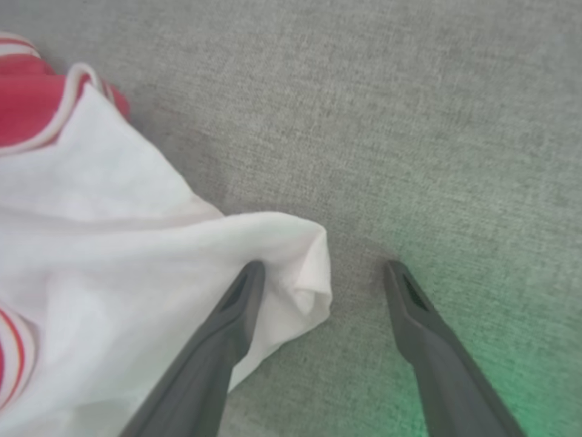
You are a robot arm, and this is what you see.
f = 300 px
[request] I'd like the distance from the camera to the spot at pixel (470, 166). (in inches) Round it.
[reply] 3 in.
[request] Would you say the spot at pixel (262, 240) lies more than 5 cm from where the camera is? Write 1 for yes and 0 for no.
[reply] 1
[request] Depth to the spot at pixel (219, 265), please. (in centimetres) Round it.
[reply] 10 cm.
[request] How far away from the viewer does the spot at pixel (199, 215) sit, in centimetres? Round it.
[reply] 10 cm.
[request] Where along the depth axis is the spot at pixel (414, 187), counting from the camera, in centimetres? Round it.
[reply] 9 cm.
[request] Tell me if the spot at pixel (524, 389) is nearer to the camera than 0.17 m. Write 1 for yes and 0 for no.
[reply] 1
